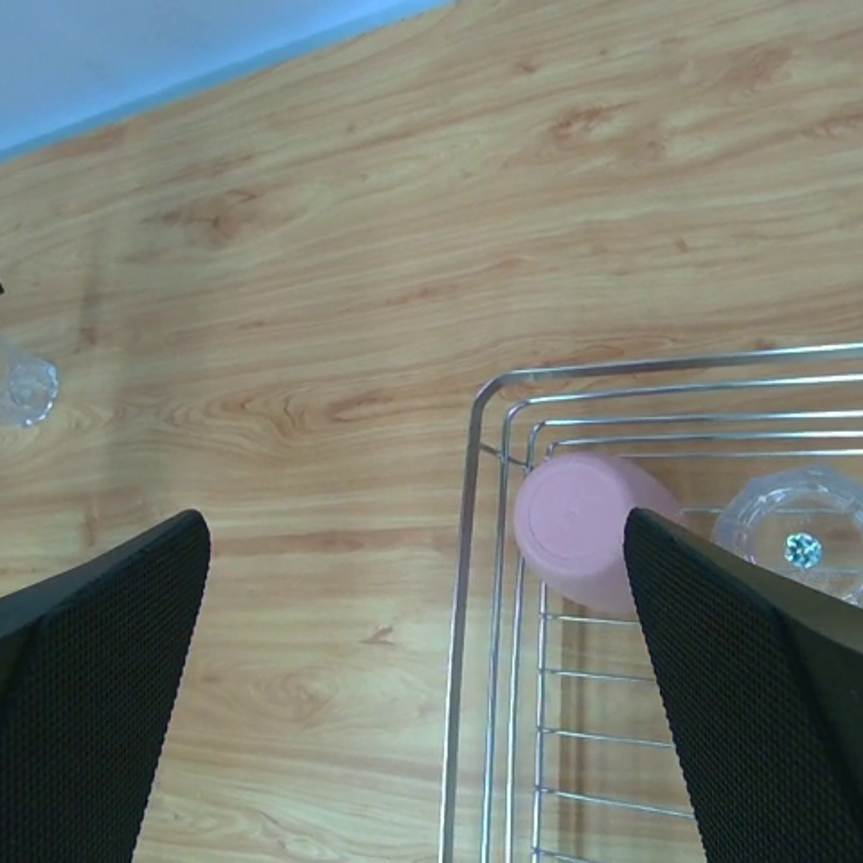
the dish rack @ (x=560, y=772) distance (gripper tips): 30.3 centimetres
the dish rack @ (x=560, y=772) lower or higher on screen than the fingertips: lower
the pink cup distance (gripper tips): 15.3 centimetres
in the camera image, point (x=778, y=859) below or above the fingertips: below
